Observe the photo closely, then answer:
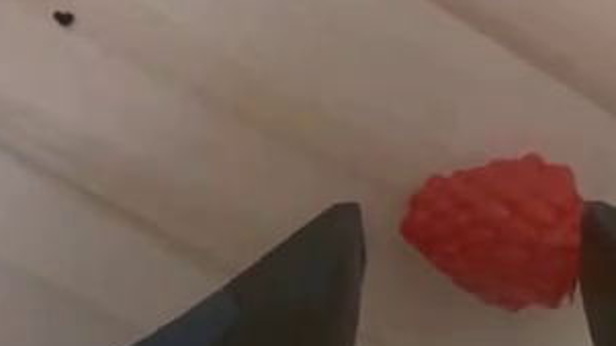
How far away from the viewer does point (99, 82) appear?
108mm

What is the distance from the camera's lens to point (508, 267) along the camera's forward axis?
0.10 meters

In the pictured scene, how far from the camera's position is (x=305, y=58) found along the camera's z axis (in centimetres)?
10.5

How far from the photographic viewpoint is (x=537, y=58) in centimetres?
10.3

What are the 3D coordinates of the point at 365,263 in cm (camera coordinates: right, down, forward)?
(1.0, 1.4, 10.9)

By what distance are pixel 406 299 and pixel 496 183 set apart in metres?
0.03

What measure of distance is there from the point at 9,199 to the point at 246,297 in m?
0.06

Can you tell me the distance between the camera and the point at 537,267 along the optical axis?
0.10 m

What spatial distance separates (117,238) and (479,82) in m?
0.06

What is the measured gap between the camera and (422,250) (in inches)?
4.12

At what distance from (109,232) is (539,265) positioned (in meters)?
0.07

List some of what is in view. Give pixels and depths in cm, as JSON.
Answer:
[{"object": "small red raspberry", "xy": [492, 230], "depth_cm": 9.5}]

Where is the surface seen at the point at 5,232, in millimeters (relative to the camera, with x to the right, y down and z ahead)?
(-46, 9, 112)

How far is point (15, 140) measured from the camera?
0.360ft

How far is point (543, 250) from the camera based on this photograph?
95mm
